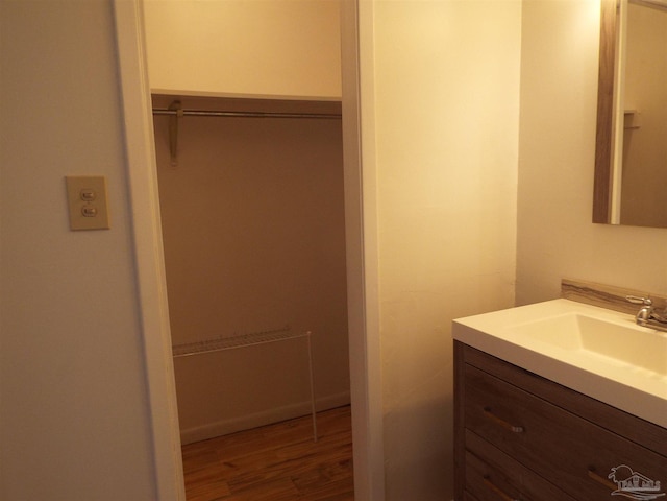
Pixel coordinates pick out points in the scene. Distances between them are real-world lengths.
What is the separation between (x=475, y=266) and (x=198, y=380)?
1.58 m

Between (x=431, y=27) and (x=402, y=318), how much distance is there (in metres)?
0.99

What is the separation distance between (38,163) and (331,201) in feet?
5.63

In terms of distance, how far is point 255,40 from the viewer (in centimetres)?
217

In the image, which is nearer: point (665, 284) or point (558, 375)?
point (558, 375)

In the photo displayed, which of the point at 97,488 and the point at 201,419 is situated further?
the point at 201,419

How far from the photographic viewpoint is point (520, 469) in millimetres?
1171

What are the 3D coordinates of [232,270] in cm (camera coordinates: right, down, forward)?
(-54, 11, 240)

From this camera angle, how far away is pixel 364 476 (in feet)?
5.16

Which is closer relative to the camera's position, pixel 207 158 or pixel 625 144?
pixel 625 144

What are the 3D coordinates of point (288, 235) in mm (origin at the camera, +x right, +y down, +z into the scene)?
(-255, -85, 2502)

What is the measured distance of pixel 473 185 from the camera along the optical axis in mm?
1645

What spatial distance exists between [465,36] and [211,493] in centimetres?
214

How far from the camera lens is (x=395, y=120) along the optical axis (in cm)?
147

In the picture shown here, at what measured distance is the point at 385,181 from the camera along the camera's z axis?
1478 mm

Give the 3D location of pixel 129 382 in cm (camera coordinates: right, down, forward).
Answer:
(-51, 33, 112)

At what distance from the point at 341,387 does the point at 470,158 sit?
169cm

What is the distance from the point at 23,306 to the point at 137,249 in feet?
0.89

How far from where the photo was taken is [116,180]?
3.48ft

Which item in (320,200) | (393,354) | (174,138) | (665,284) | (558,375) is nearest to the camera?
(558,375)

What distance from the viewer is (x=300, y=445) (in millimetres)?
2348

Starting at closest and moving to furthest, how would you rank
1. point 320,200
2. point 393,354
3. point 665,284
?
point 665,284
point 393,354
point 320,200

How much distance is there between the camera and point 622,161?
1367 millimetres
